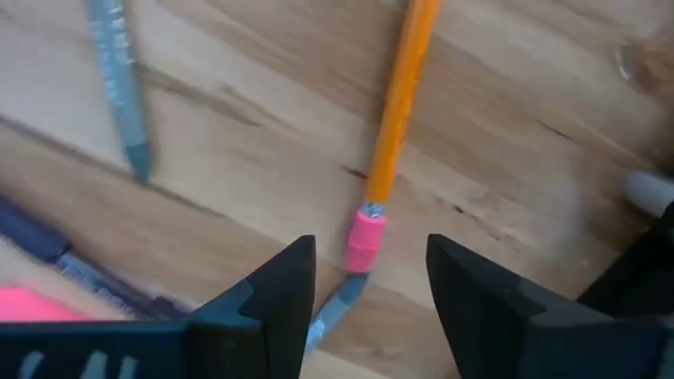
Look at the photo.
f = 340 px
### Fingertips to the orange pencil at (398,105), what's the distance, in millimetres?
45 mm

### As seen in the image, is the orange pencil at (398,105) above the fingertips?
Yes

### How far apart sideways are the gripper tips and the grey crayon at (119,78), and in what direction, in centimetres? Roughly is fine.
Left by 8 cm

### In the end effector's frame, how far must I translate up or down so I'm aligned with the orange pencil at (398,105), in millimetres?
Up by 43 mm

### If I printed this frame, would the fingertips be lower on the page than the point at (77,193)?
Yes

